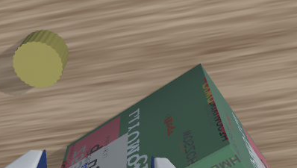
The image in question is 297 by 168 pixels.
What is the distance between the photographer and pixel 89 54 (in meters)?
0.249

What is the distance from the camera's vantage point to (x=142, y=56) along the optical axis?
25.0 centimetres

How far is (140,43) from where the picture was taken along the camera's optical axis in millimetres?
246

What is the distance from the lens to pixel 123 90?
0.856 ft

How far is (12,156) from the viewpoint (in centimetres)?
28.4

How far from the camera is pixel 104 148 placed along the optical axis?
0.240m

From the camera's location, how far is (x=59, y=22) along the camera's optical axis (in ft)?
0.784

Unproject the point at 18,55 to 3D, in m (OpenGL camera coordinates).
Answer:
(-0.080, 0.017, -0.224)

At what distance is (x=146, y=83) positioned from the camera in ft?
0.850

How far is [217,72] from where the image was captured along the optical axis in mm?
257
